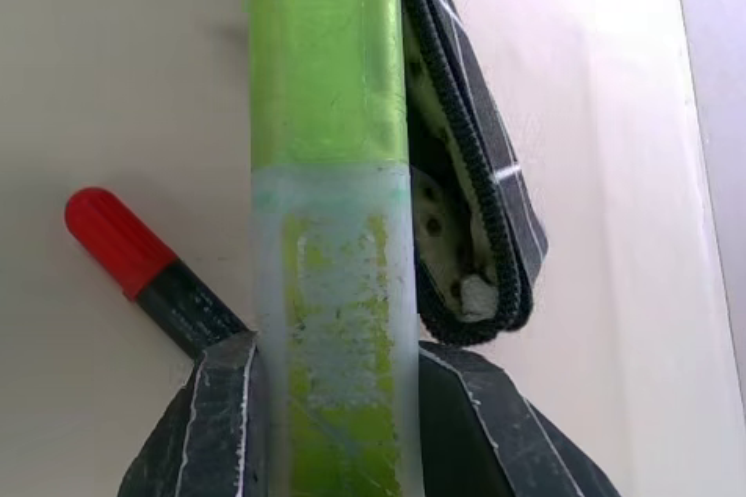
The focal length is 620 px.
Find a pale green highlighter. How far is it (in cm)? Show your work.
Location: (328, 93)
Endpoints: (258, 316), (413, 310)
Apparent size = √((413 - 258)² + (316 - 310)²) = 155 px
Actual size ≈ 2.2 cm
Depth = focal length × actual size / apparent size = 620 × 2.2 / 155 = 8.8 cm
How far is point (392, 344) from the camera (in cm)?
8.7
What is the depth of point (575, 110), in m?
0.24
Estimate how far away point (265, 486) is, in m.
0.08
